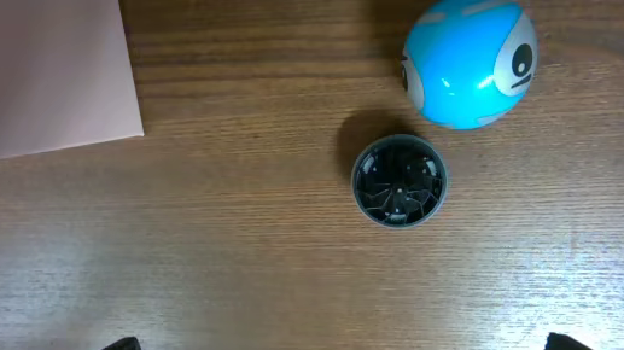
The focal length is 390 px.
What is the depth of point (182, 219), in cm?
26.2
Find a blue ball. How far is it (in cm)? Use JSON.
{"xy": [470, 60], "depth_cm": 16.2}
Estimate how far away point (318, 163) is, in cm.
24.0
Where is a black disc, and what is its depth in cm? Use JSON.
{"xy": [400, 170], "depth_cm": 20.9}
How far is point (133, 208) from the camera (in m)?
0.264
